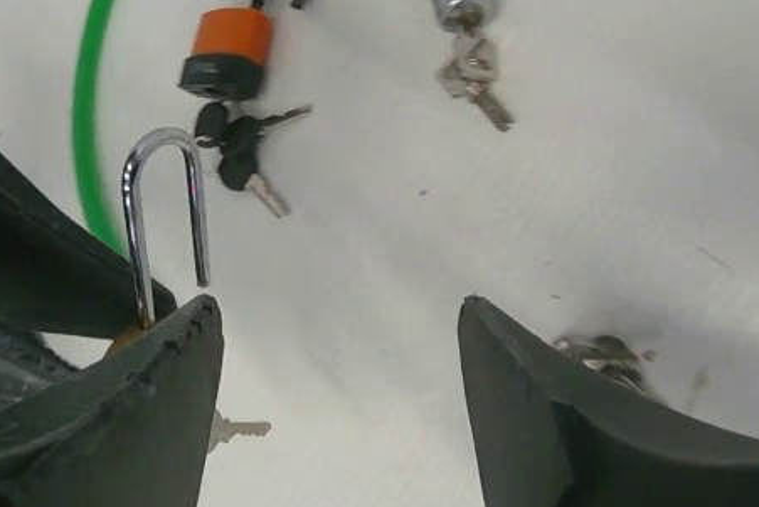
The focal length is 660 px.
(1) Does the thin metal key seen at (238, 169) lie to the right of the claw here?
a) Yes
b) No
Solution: b) No
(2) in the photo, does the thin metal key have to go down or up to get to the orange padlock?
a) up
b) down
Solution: a) up
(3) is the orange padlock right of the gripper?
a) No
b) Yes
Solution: a) No
